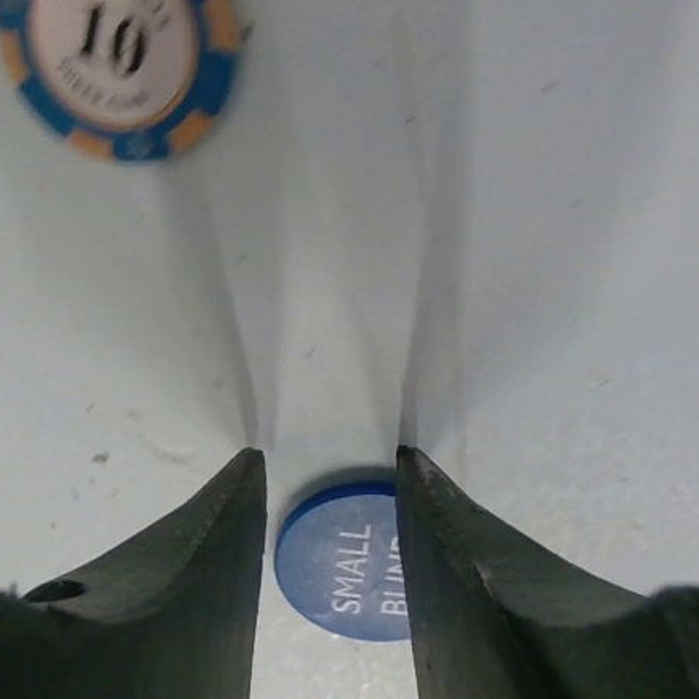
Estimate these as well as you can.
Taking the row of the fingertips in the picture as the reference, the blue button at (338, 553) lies below it.
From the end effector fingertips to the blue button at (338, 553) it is 2.6 cm.
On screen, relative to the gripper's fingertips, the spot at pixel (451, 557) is lower.
